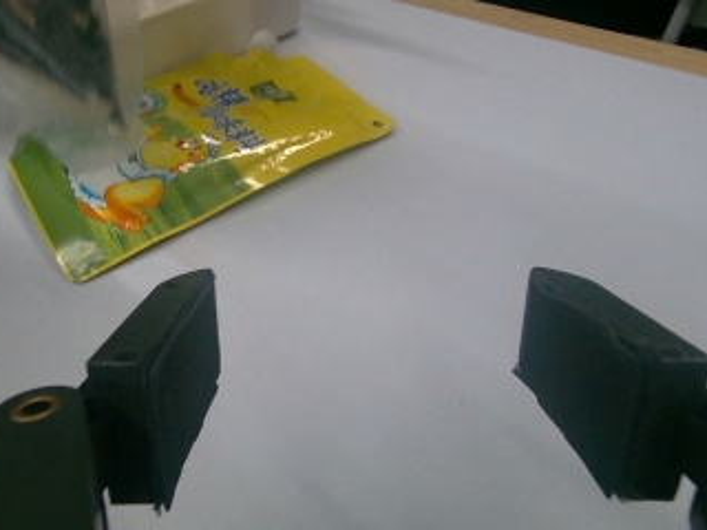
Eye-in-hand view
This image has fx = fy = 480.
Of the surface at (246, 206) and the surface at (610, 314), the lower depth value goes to the surface at (610, 314).
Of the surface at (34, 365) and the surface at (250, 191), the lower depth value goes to the surface at (34, 365).
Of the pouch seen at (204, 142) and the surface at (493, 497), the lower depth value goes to the surface at (493, 497).
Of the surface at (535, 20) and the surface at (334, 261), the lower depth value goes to the surface at (334, 261).
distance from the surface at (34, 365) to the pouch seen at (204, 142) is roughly 13.8 cm
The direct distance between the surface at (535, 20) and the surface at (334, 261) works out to 33.8 cm.
